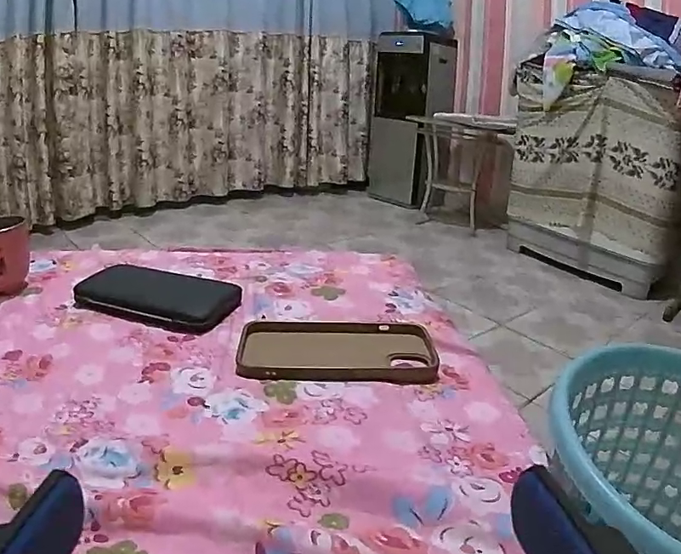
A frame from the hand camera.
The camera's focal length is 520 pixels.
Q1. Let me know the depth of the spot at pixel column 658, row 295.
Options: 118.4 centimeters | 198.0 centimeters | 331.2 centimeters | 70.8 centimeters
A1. 198.0 centimeters

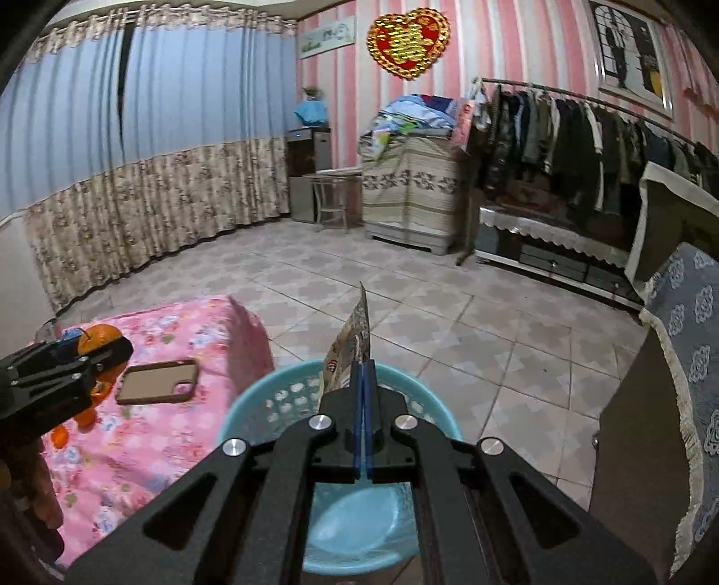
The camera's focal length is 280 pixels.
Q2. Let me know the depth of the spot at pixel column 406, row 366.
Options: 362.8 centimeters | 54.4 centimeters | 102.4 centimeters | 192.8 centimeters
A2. 102.4 centimeters

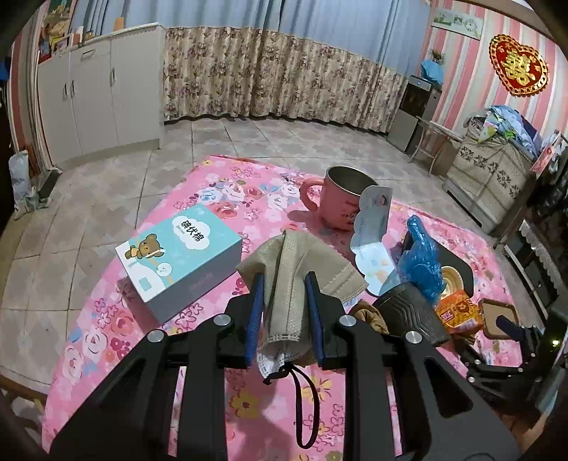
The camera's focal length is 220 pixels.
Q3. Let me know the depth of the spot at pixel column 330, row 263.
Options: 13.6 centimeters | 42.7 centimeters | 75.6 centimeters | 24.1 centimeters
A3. 13.6 centimeters

